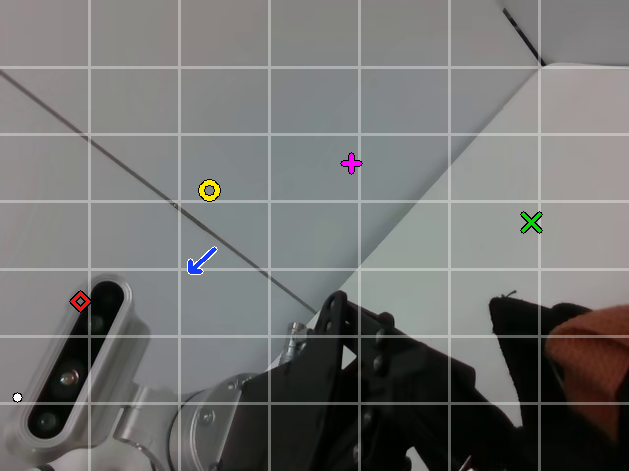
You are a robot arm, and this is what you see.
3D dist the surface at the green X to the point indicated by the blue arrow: 14.0 inches
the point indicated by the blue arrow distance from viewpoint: 25.6 inches
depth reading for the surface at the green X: 21.0 inches
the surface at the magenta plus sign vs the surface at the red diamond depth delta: 15.5 inches
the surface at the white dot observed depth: 25.3 inches
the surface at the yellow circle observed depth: 24.6 inches
